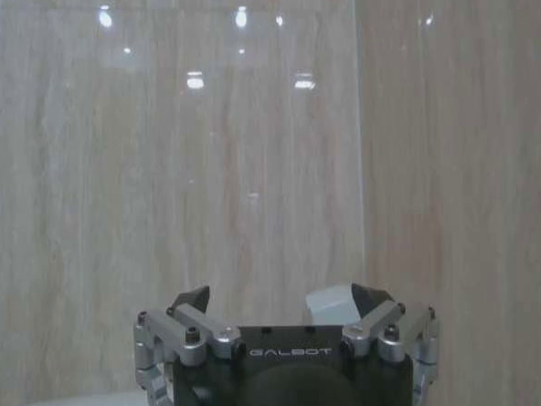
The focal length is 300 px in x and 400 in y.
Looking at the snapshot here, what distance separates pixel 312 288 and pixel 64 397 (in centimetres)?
54.7

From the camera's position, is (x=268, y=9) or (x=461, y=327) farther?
(x=268, y=9)

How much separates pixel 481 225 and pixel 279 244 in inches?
15.30

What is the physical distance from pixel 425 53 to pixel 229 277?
47.8 cm

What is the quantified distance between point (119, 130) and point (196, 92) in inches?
7.04

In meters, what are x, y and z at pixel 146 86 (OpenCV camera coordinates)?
(-0.274, -0.193, 0.653)

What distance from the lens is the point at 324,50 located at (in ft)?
2.277

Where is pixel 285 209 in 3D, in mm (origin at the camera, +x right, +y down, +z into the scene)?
(33, 11, 660)

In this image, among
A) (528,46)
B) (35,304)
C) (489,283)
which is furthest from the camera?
(35,304)

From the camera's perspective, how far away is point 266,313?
64.7cm

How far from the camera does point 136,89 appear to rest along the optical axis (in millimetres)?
651

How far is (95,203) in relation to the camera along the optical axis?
63.3 centimetres

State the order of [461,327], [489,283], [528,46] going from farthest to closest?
[461,327]
[489,283]
[528,46]

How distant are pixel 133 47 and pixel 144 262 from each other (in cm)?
35.8

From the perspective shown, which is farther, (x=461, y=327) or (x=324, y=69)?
(x=324, y=69)

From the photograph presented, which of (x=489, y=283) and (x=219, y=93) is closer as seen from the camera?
(x=489, y=283)

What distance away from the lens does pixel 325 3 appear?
27.86 inches

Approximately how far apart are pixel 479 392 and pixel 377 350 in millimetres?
305

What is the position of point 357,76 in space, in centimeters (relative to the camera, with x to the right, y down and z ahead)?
(20.5, -22.4, 69.7)

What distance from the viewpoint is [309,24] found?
0.698 m

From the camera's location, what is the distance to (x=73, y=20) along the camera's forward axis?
654mm

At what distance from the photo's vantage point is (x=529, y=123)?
286mm

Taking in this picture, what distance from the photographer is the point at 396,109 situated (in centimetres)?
53.4
